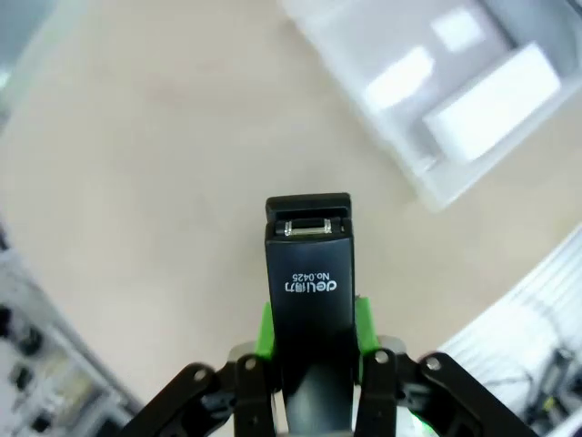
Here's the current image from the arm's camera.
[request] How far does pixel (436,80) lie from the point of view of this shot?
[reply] Approximately 29.1 cm.
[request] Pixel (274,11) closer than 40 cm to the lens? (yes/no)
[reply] Yes.
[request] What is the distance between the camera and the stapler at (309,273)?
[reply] Approximately 10.8 cm.
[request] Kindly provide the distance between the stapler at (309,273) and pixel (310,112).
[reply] Approximately 24.2 cm.
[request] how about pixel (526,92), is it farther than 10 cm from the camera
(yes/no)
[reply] Yes.
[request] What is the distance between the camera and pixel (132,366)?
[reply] Approximately 40.2 cm.
